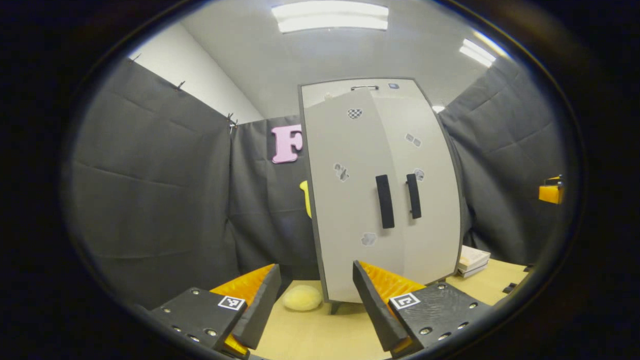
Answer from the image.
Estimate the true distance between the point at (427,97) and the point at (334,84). 16.5 in
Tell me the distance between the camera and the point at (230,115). 51.8 in
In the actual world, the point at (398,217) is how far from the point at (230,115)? 64.3 in
